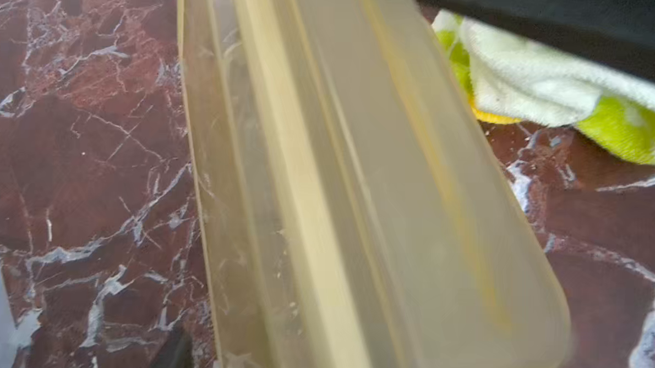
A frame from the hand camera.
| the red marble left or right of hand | Left. |
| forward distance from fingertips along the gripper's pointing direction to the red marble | 24.6 centimetres. |
